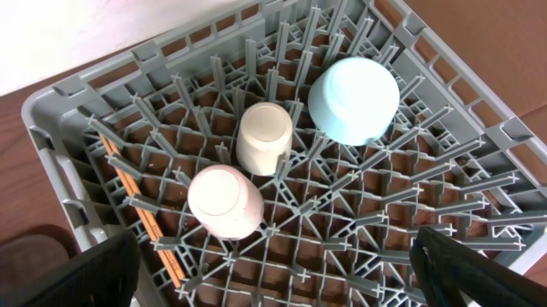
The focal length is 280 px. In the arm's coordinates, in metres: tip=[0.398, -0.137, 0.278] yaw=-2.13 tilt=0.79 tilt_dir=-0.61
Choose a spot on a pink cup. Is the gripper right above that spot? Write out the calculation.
Pink cup: at (225, 197)
Going straight down, the gripper lands at: (259, 256)
Gap right in the image ≈ -0.034 m
Gap up in the image ≈ 0.051 m
Image right, in the arm's axes = (cos(yaw), sin(yaw)) = (cos(-2.13), sin(-2.13)) = (-0.531, -0.848)
Image up, in the arm's axes = (-sin(yaw), cos(yaw)) = (0.848, -0.531)
Move = gap right × image right + gap up × image up = -0.034 × (-0.531, -0.848) + 0.051 × (0.848, -0.531) = (0.061, 0.002) m
Target = tip + move = (0.398, -0.137) + (0.061, 0.002) = (0.459, -0.135) m
Distance to move = √(0.061² + 0.002²) = 0.061 m
Lined up (within 0.02 m)? 0.061 ≥ 0.02, so no
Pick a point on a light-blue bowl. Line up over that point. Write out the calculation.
Light-blue bowl: at (354, 92)
Going straight down, the gripper lands at: (259, 256)
Gap right in the image ≈ 0.109 m
Gap up in the image ≈ 0.187 m
Image right, in the arm's axes = (cos(yaw), sin(yaw)) = (cos(-2.13), sin(-2.13)) = (-0.531, -0.848)
Image up, in the arm's axes = (-sin(yaw), cos(yaw)) = (0.848, -0.531)
Move = gap right × image right + gap up × image up = 0.109 × (-0.531, -0.848) + 0.187 × (0.848, -0.531) = (0.101, -0.192) m
Target = tip + move = (0.398, -0.137) + (0.101, -0.192) = (0.499, -0.329) m
Distance to move = √(0.101² + (-0.192)²) = 0.217 m
Already lined up (within 0.02 m)? 0.217 ≥ 0.02, so no
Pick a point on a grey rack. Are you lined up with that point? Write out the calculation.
Grey rack: at (439, 177)
Going straight down, the gripper lands at: (259, 256)
Gap right in the image ≈ 0.253 m
Gap up in the image ≈ 0.106 m
Image right, in the arm's axes = (cos(yaw), sin(yaw)) = (cos(-2.13), sin(-2.13)) = (-0.531, -0.848)
Image up, in the arm's axes = (-sin(yaw), cos(yaw)) = (0.848, -0.531)
Move = gap right × image right + gap up × image up = 0.253 × (-0.531, -0.848) + 0.106 × (0.848, -0.531) = (-0.044, -0.271) m
Target = tip + move = (0.398, -0.137) + (-0.044, -0.271) = (0.354, -0.408) m
Distance to move = √((-0.044)² + (-0.271)²) = 0.275 m
Lined up (within 0.02 m)? 0.275 ≥ 0.02, so no
